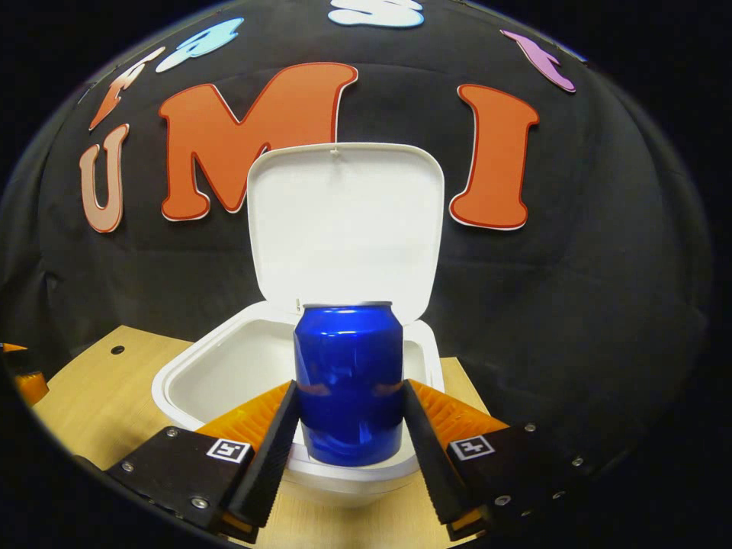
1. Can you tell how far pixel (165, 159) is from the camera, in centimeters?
about 25.7 centimeters
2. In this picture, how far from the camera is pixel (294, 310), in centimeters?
about 26.1 centimeters
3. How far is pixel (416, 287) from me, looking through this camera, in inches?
about 9.4 inches
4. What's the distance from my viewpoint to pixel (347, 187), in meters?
about 0.201 meters
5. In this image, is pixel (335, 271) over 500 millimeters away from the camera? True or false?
false
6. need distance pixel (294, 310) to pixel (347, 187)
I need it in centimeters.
about 15.9 centimeters
